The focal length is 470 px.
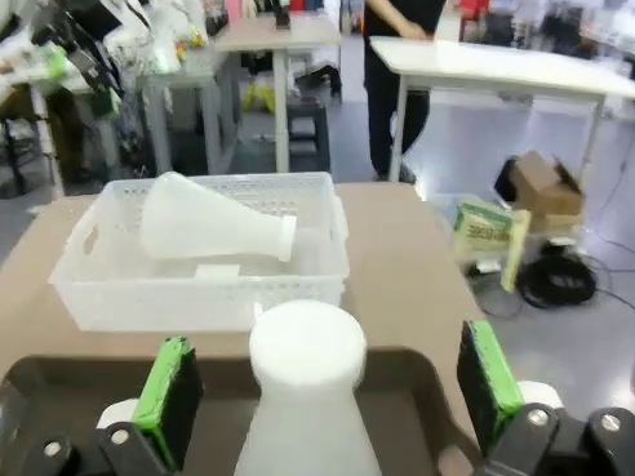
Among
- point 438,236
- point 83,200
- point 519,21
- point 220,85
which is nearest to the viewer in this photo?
point 438,236

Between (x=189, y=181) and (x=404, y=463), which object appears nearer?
(x=404, y=463)

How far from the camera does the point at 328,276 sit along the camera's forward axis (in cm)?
40.4

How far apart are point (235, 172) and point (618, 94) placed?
208.1cm

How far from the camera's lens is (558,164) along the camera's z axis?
2.00 meters

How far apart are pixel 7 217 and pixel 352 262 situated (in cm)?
258.3

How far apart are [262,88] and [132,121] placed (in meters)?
1.57

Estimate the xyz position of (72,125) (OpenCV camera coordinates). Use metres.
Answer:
(-1.442, -0.658, 2.446)

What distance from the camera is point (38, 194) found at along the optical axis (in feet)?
8.39

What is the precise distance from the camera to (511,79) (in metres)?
1.52

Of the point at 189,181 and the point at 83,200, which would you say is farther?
the point at 83,200

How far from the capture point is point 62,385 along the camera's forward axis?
0.37 m

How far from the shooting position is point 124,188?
559 millimetres

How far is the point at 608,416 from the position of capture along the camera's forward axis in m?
0.09

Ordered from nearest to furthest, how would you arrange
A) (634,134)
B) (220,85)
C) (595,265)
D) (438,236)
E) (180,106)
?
(438,236) → (595,265) → (220,85) → (180,106) → (634,134)

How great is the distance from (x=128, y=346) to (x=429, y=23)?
197.3 centimetres

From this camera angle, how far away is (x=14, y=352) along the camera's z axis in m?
0.41

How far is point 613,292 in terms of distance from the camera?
178.3 cm

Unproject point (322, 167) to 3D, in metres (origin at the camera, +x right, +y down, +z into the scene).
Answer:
(0.026, -0.406, 2.659)

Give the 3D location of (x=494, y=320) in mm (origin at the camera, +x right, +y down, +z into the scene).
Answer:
(668, 313, 1661)

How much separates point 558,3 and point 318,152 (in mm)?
4242

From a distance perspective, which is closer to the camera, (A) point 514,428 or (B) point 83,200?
(A) point 514,428

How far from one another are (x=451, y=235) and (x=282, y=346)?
66.72 inches
